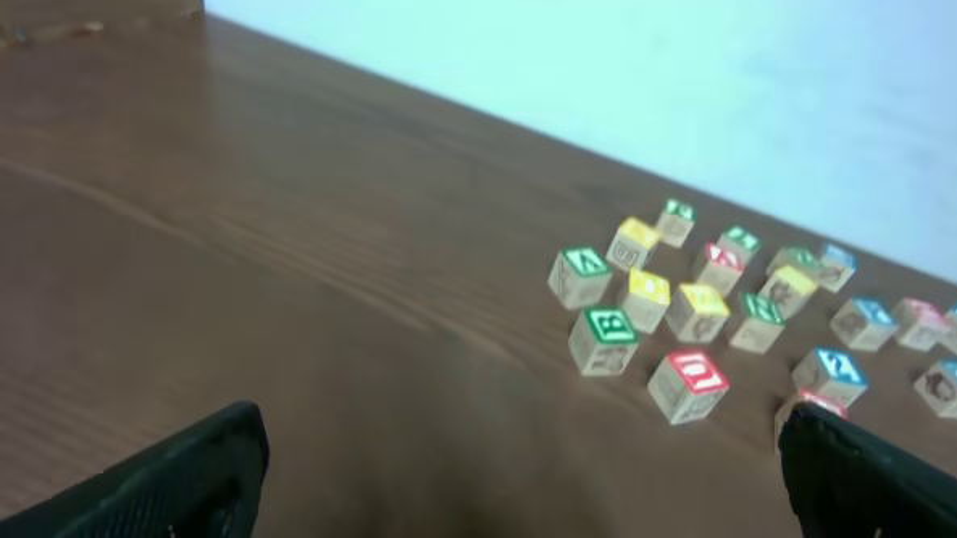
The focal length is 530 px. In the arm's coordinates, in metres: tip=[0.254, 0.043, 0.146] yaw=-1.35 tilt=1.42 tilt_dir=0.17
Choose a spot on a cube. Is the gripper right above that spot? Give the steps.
Cube: pixel (689, 385)
Spot straight below the gripper: below the picture
Offset right in the picture ~ 0.137 m
Offset up in the picture ~ 0.141 m
Picture right, in the arm's axes = (cos(yaw), sin(yaw)) = (cos(-1.35), sin(-1.35)) = (0.219, -0.976)
Picture up, in the arm's axes = (-sin(yaw), cos(yaw)) = (0.976, 0.219)
Move = offset right * picture right + offset up * picture up = 0.137 * (0.219, -0.976) + 0.141 * (0.976, 0.219) = (0.168, -0.103) m
Goal = tip + move = (0.254, 0.043) + (0.168, -0.103) = (0.422, -0.060) m
Length of the move = sqrt(0.168**2 + (-0.103)**2) = 0.197 m
Lined up (within 0.02 m)? 0.197 >= 0.02, so no
